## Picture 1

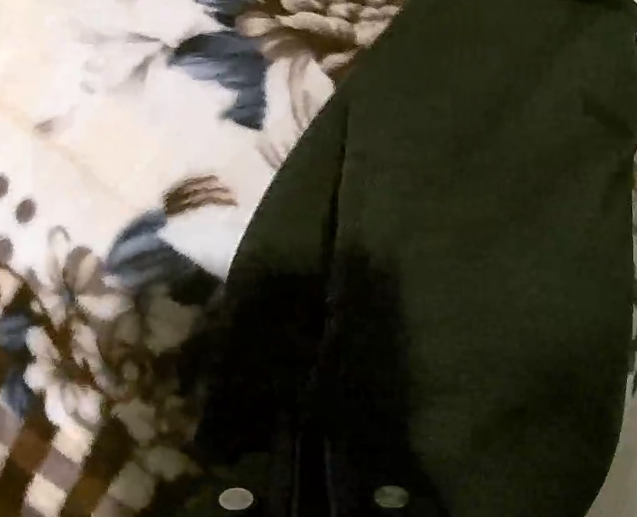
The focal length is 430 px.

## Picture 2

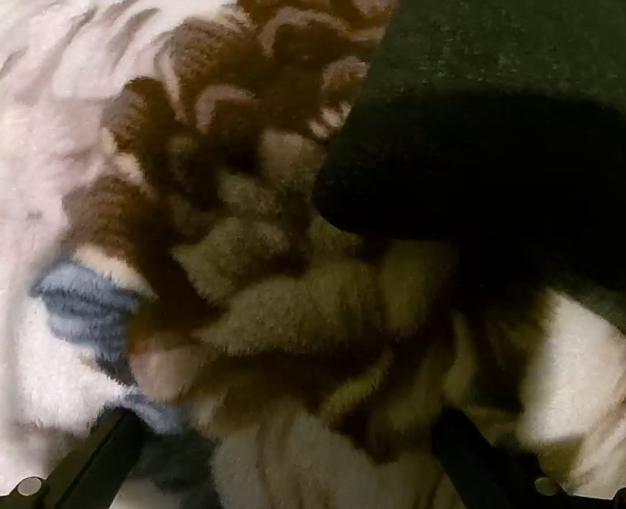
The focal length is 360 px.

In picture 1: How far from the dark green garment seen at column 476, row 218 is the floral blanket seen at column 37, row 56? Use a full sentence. Going straight from the floral blanket seen at column 37, row 56 to the dark green garment seen at column 476, row 218 covers 9.6 inches.
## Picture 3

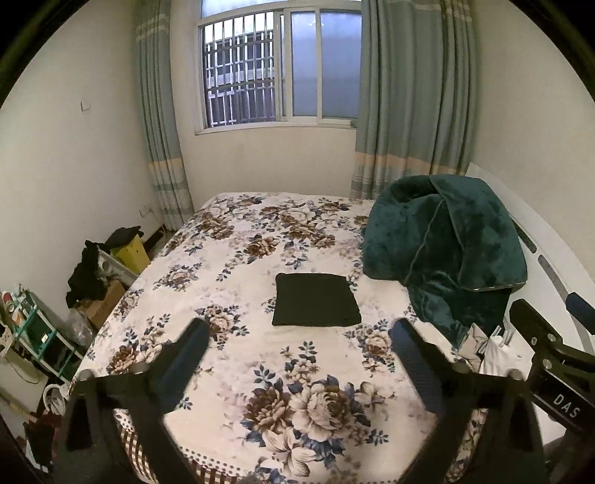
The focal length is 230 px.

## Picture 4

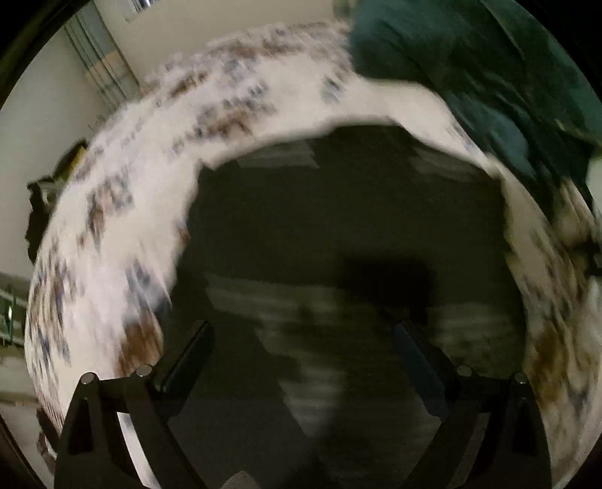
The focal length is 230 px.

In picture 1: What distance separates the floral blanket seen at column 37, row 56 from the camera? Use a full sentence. Along the camera's viewing axis, the floral blanket seen at column 37, row 56 is 6.9 inches out.
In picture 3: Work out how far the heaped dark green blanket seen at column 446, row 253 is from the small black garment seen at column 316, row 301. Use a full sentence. Going straight from the heaped dark green blanket seen at column 446, row 253 to the small black garment seen at column 316, row 301 covers 23.0 inches.
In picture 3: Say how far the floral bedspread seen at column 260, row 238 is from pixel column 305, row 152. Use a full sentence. A string stretched from the floral bedspread seen at column 260, row 238 to pixel column 305, row 152 would measure 30.9 inches.
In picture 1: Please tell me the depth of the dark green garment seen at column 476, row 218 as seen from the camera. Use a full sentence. The distance between the lens and the dark green garment seen at column 476, row 218 is 7.9 inches.
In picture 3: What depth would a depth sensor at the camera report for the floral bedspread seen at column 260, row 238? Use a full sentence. The floral bedspread seen at column 260, row 238 has a depth from the camera of 46.0 inches.
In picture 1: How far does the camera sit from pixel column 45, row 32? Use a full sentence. The camera depth at pixel column 45, row 32 is 7.0 inches.
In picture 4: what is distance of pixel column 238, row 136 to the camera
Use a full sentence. The estimated depth of pixel column 238, row 136 from the camera is 15.1 inches.
